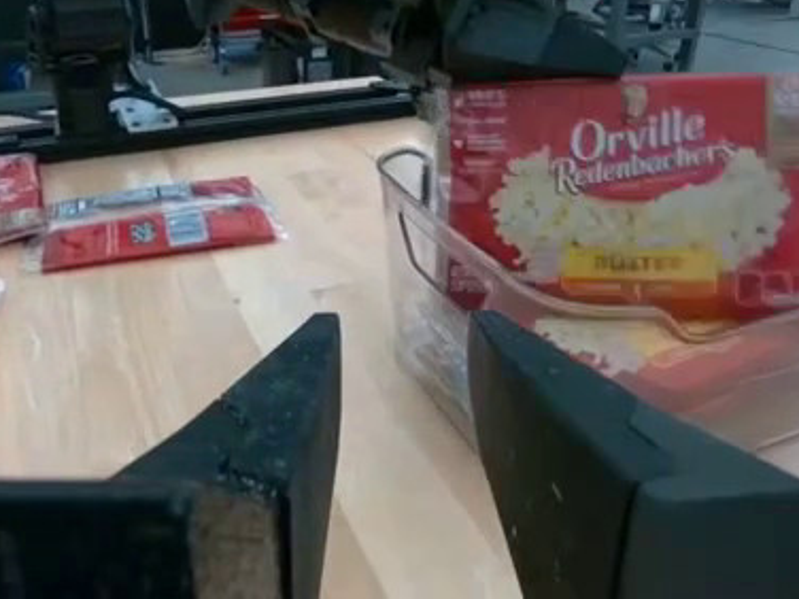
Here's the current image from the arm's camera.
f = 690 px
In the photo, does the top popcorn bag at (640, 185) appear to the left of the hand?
No

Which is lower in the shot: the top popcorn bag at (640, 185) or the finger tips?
The finger tips

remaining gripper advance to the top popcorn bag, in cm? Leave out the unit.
17.7

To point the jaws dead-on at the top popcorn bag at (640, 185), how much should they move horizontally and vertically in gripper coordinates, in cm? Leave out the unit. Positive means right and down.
11.7, 3.1

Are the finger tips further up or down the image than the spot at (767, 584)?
Up

